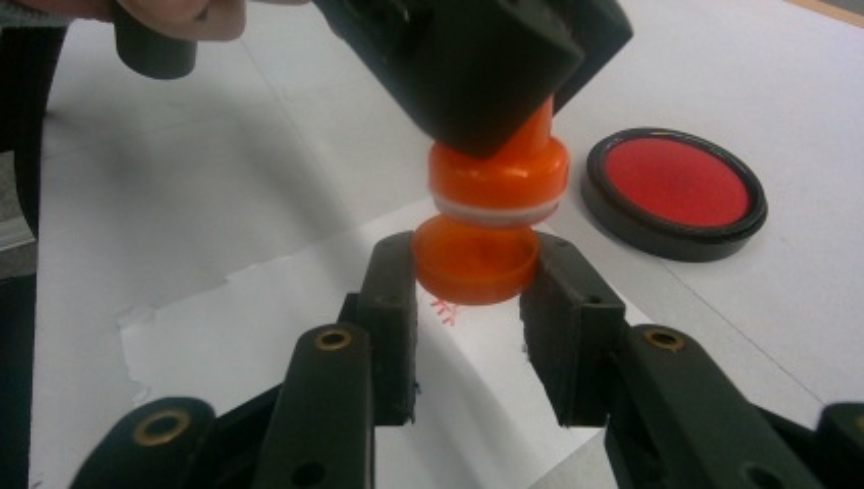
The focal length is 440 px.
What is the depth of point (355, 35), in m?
0.07
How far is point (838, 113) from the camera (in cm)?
23.5
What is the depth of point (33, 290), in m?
0.16
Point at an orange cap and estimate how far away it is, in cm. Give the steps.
Position in the image: (475, 261)
Endpoints: (414, 254), (533, 272)
Size in pixels = sqrt((533 - 414)^2 + (272 - 254)^2) = 120 px
Actual size ≈ 2.3 cm
Depth = focal length * actual size / size in pixels = 440 * 2.3 / 120 = 8.4 cm
